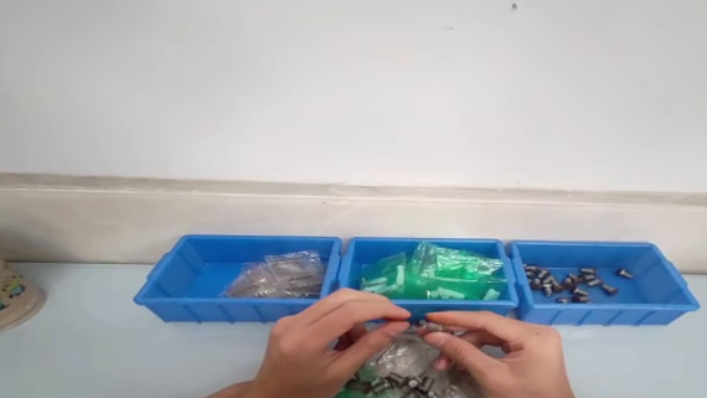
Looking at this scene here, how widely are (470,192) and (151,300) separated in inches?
11.05

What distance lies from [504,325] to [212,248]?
0.286 meters

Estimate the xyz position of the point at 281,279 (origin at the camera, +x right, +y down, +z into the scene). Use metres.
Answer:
(-0.060, 0.095, 0.348)

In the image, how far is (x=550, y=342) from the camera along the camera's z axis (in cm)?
21.3

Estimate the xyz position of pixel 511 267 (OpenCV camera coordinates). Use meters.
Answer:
(0.139, 0.080, 0.316)

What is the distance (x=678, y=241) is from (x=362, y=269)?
0.321 metres

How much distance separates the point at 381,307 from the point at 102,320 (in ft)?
1.089

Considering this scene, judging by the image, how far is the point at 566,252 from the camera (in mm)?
346

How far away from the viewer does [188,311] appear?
1.110 ft

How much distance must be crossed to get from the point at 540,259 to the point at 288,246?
25.0cm

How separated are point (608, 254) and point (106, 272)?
0.508 metres

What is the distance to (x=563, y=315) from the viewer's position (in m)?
0.296

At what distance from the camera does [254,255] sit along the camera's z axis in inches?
15.71

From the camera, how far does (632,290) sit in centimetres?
32.9

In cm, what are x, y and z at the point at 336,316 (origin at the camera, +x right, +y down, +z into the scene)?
(-0.9, 9.4, 23.1)

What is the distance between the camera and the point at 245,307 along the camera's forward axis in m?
0.322

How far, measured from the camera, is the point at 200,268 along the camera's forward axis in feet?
1.291

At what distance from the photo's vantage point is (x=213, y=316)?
0.342 meters
